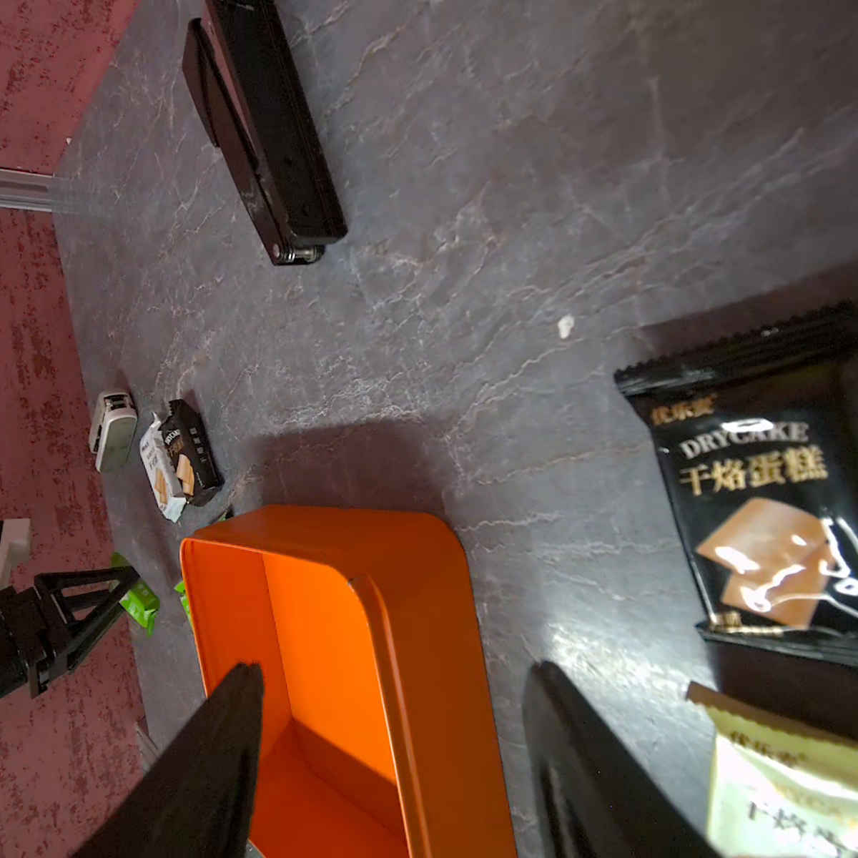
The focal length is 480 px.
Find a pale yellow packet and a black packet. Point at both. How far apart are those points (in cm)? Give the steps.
Pale yellow packet: at (806, 794), depth ≈ 12.8 cm
Black packet: at (740, 403), depth ≈ 12.4 cm
Gap in the image plane ≈ 9.9 cm
Depth gap = 12.8 − 12.4 = 0.4 cm
Straight-line distance = √(gap in the image plane² + depth gap²) = √(9.9² + 0.4²) = 9.9 cm
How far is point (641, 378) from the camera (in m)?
0.142
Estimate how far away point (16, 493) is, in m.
0.637
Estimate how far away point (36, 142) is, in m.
0.568
